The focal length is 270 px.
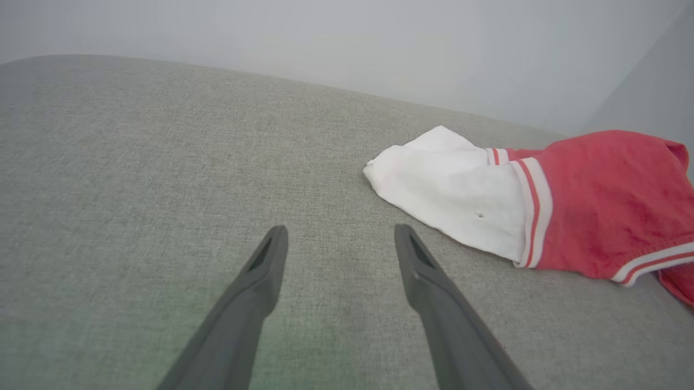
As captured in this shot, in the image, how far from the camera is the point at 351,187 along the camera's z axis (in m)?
0.200

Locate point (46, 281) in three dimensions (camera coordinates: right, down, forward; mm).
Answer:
(-148, 43, 124)

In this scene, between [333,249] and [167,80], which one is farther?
[167,80]

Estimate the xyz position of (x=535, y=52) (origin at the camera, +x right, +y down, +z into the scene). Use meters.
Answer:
(0.350, -0.264, 0.483)

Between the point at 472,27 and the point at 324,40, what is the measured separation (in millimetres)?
249

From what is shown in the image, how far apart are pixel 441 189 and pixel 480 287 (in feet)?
0.217

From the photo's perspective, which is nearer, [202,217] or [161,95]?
[202,217]

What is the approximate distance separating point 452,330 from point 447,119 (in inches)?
11.55

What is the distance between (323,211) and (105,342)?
0.125 metres

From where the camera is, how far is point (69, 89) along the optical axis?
0.233m

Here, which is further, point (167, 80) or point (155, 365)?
point (167, 80)

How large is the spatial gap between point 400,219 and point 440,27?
398 mm

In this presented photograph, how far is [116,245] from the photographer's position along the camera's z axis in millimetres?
141

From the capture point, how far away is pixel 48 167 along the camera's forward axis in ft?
0.550

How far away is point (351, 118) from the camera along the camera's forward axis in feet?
0.896

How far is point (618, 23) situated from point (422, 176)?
60.3cm

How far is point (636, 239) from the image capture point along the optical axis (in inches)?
7.12

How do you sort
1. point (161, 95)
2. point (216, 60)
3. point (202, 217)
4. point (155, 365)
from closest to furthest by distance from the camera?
point (155, 365) < point (202, 217) < point (161, 95) < point (216, 60)

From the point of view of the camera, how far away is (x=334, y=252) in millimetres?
161

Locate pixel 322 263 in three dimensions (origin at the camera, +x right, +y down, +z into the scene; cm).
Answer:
(-1.4, 3.9, 15.5)

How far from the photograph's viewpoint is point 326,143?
233 millimetres

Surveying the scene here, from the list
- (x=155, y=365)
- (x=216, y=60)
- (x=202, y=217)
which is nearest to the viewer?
(x=155, y=365)

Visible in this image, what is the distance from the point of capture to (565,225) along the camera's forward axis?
0.175 metres
